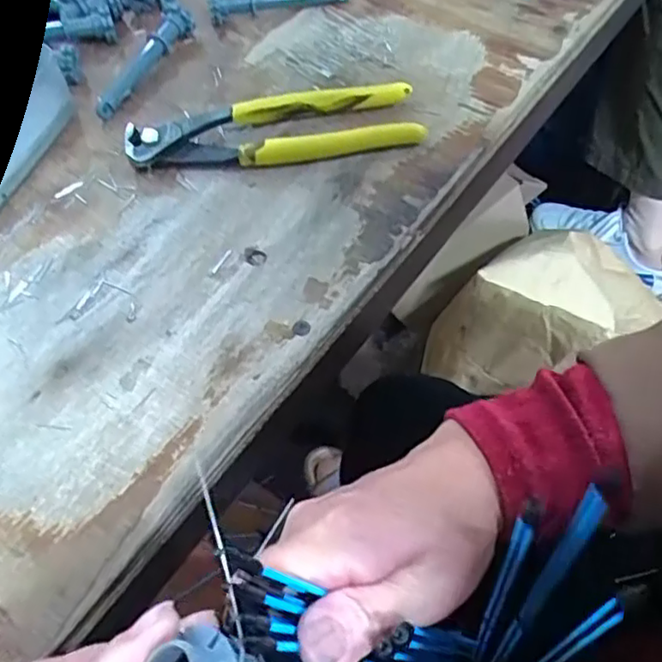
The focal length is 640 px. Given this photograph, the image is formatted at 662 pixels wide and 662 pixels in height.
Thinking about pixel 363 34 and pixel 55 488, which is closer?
pixel 55 488

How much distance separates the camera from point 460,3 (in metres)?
0.457

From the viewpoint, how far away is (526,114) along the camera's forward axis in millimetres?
393

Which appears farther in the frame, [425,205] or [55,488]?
[425,205]

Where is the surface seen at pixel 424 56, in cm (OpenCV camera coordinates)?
(6.3, -18.4, 43.1)

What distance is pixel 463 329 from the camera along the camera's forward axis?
708 millimetres

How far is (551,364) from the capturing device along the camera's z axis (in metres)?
0.644

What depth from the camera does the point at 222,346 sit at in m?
0.306

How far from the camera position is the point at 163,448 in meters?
0.278

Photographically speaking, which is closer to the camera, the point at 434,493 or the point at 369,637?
the point at 369,637

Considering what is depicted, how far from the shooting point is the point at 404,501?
222mm

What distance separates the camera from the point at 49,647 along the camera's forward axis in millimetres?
239

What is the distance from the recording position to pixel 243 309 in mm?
318

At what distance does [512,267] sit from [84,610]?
2.041 feet

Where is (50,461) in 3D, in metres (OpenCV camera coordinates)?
(-0.121, 0.056, 0.279)

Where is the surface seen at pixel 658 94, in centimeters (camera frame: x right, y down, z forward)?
(44.8, -32.4, 86.9)

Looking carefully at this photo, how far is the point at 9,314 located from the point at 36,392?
51 millimetres

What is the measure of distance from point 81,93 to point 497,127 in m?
0.265

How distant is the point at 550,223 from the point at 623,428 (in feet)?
3.033

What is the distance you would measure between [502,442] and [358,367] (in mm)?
734

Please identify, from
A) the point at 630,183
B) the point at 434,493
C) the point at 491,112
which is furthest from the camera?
the point at 630,183

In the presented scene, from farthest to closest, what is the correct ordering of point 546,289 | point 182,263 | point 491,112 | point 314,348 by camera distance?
point 546,289 > point 491,112 > point 182,263 > point 314,348

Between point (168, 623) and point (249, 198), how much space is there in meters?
0.248
